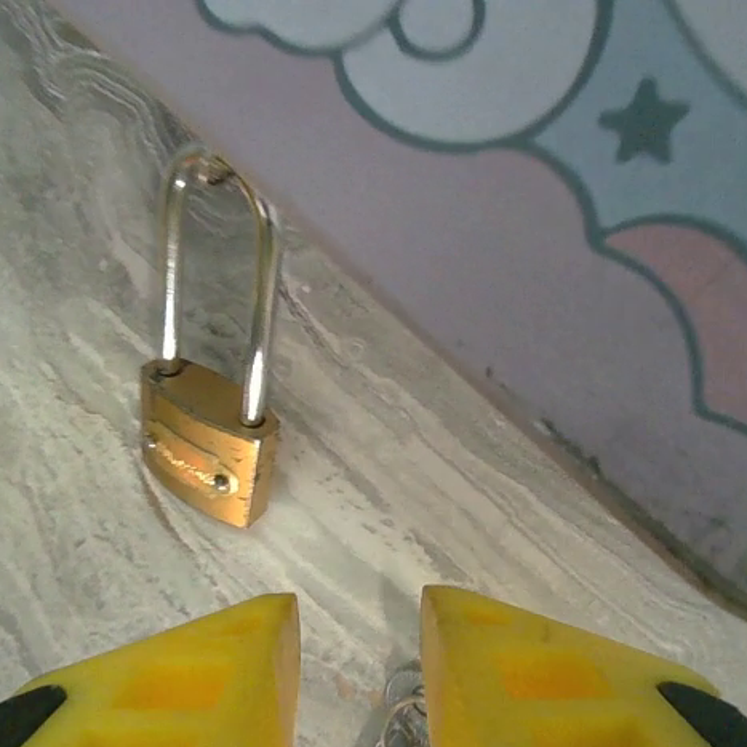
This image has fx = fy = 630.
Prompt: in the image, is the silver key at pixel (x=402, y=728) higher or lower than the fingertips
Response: Lower.

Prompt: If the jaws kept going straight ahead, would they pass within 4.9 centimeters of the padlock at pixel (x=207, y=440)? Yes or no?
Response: Yes.

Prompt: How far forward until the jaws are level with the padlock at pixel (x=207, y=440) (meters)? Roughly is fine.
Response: 0.03 meters.

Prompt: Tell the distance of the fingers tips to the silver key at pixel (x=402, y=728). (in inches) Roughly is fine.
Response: 2 inches.

